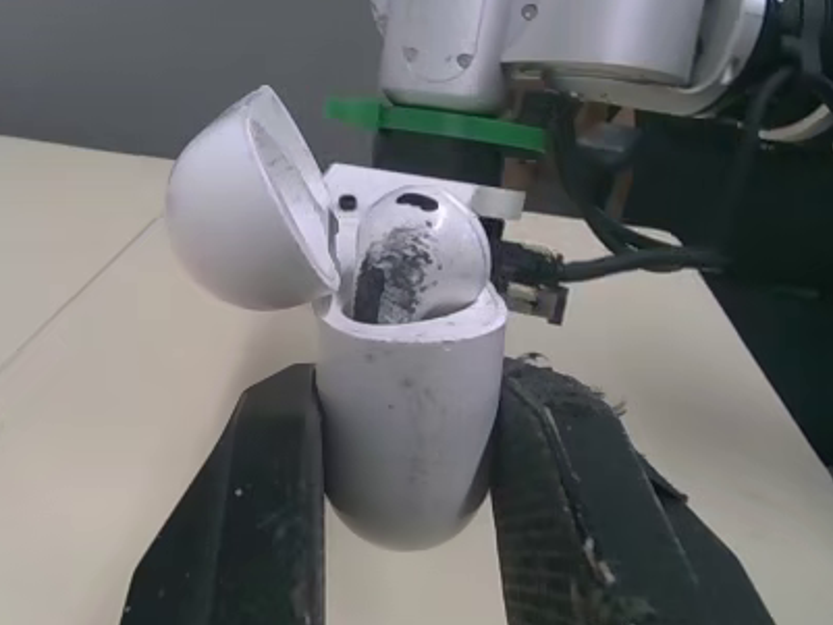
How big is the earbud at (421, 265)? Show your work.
Physical size ≈ 1.4 cm
Opposite edges: (421, 187), (421, 318)
Size in pixels = 318 − 187 = 131 px
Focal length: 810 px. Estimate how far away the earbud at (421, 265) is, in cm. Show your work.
Depth = focal length × physical size ÷ size in pixels = 810 × 1.4 ÷ 131 = 8.7 cm
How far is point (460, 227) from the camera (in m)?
0.08
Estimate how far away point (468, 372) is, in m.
0.08
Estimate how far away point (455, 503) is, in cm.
8.5
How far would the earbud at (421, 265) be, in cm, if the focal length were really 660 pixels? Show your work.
Depth = focal length × physical size ÷ size in pixels = 660 × 1.4 ÷ 131 = 7.1 cm
